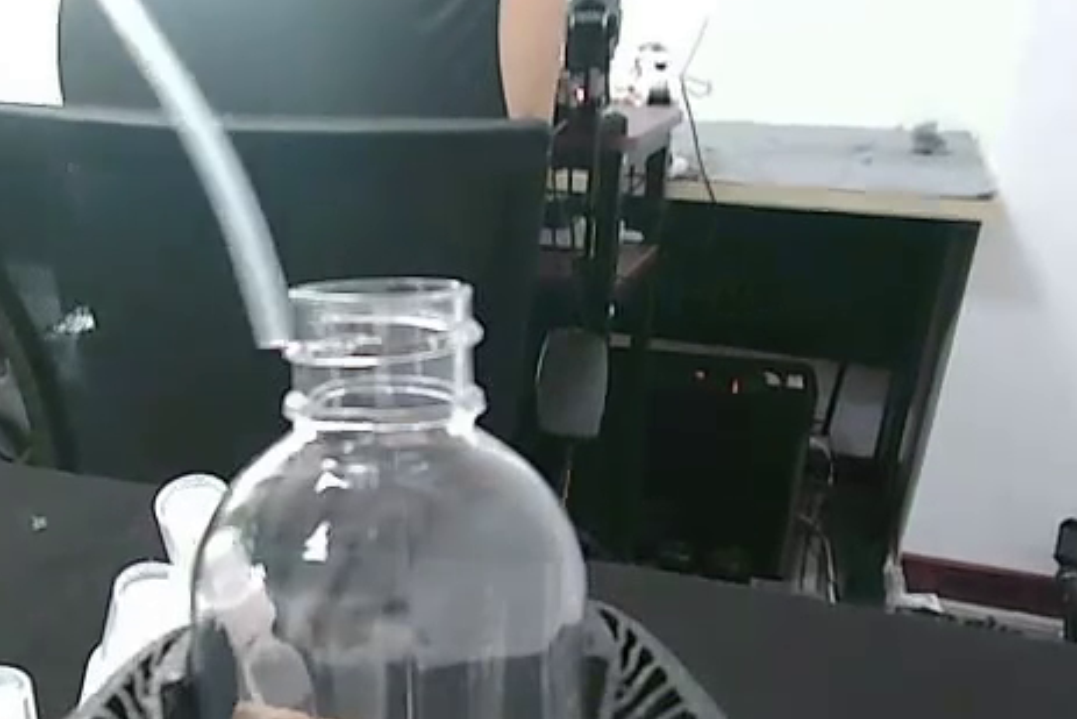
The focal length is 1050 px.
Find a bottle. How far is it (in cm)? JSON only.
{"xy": [391, 573], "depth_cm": 10.9}
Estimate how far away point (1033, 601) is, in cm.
154.1
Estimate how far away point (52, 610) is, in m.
0.452
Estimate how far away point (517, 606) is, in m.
0.113
